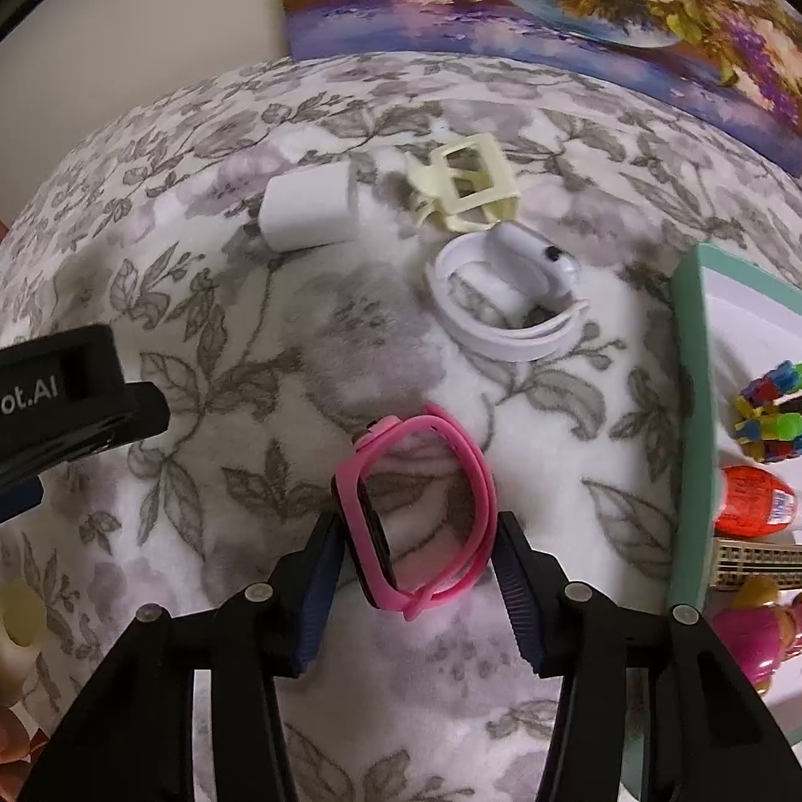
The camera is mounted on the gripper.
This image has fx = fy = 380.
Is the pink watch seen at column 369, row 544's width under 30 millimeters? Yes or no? No.
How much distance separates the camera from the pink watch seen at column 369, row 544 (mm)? Relative to the camera, the pink watch seen at column 369, row 544 sits at a depth of 104 millimeters.
